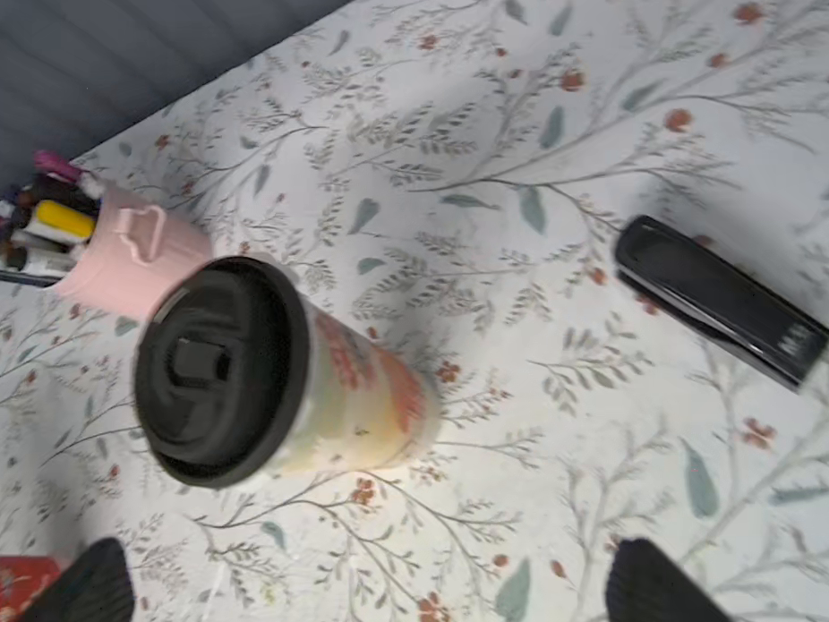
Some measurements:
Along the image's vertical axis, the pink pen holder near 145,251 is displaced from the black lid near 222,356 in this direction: up.
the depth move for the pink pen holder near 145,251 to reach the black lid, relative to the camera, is closer
